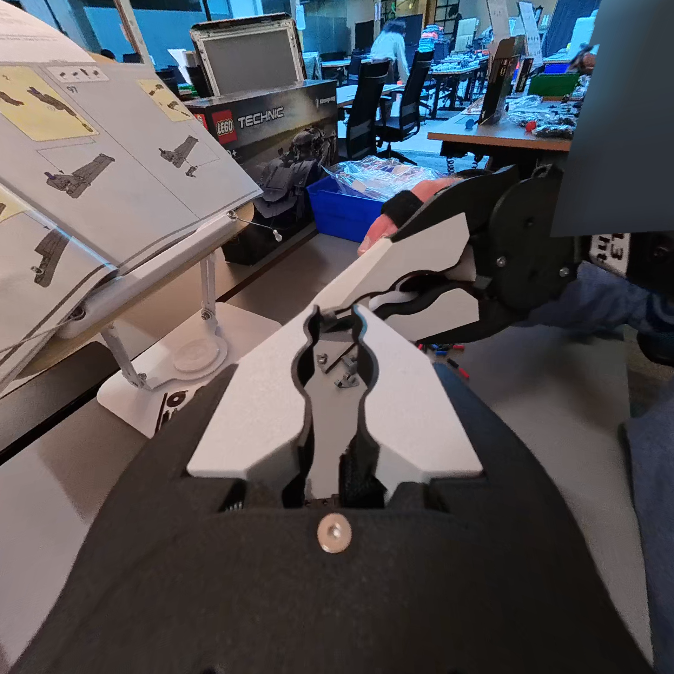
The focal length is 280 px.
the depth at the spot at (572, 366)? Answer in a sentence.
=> It's about 0.370 m away.
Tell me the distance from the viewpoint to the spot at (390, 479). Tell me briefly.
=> 0.070 m, roughly.
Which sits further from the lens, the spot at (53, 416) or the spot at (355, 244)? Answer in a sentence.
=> I think the spot at (355, 244).
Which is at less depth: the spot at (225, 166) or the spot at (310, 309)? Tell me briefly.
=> The spot at (310, 309), it seems.
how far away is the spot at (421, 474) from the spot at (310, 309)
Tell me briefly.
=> 0.081 m or so.
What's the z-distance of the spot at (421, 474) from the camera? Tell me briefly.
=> Roughly 0.062 m.
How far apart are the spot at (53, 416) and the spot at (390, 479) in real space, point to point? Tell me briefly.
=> Estimated: 0.477 m.
